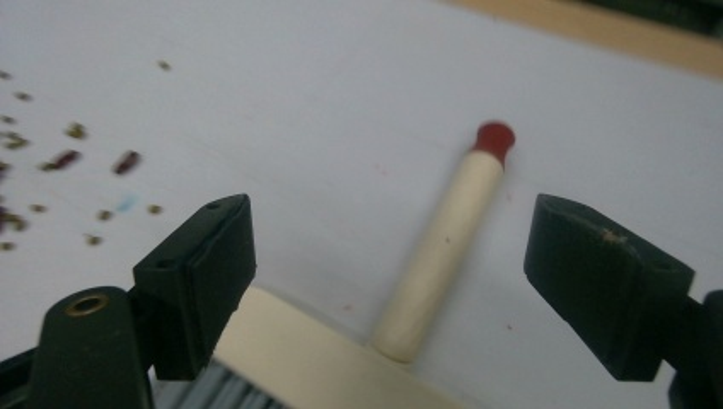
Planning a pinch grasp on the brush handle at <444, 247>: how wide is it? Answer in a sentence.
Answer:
The physical width of the brush handle at <444, 247> comes out to 2.4 cm.
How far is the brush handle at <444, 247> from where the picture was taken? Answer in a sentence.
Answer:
From where the picture was taken, the brush handle at <444, 247> is about 19.4 cm away.
